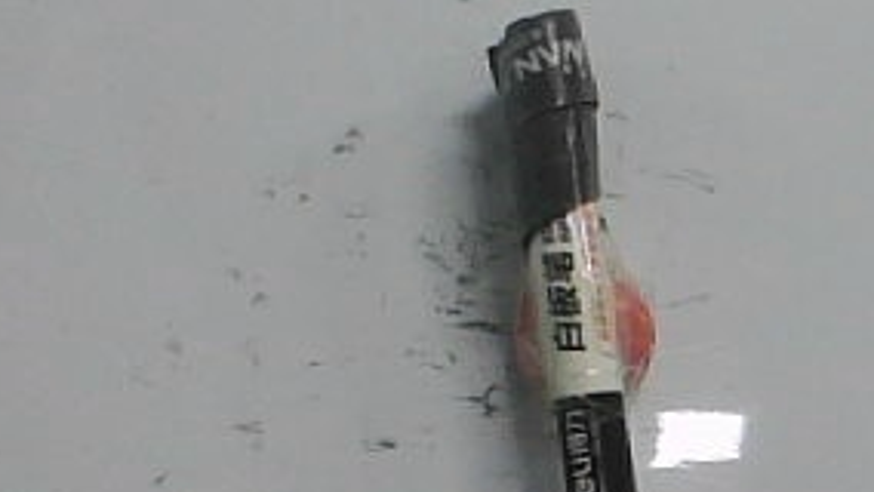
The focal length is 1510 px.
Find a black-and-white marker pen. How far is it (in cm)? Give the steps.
Pixel: (540, 63)
Edge pixels: (533, 302), (618, 288)
Size in the image = √((618 − 533)² + (302 − 288)²) = 86 px
Real size ≈ 1.8 cm
Distance = focal length × real size ÷ size in the image = 1510 × 1.8 ÷ 86 = 31.6 cm
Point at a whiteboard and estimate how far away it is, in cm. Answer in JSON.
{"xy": [75, 447], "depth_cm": 32.5}
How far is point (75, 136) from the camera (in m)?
0.333
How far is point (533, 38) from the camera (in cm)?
30.9
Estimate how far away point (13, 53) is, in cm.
33.4
